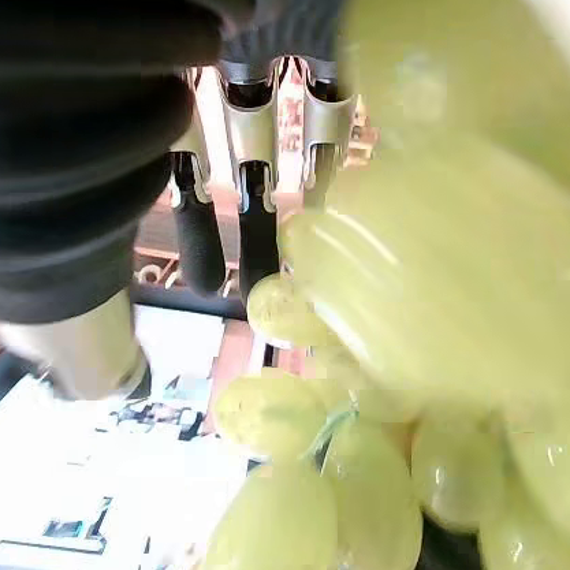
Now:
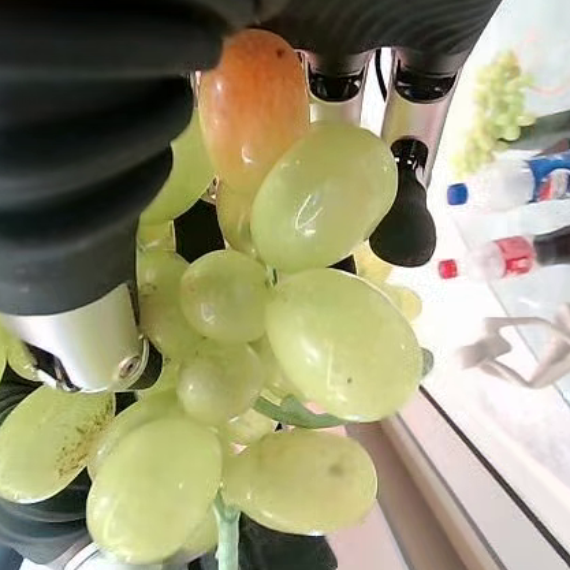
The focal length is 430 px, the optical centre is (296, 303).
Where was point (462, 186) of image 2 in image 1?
hidden
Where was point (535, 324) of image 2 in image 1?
hidden
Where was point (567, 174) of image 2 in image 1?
out of view
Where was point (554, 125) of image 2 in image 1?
out of view
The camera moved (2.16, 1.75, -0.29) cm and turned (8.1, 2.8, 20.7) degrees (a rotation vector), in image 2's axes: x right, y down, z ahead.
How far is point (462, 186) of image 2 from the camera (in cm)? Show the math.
In image 1: hidden, so can't triangulate
Estimated depth ≈ 52.8 cm
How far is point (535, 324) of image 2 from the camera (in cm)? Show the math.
In image 1: hidden, so can't triangulate
Estimated depth ≈ 67.9 cm
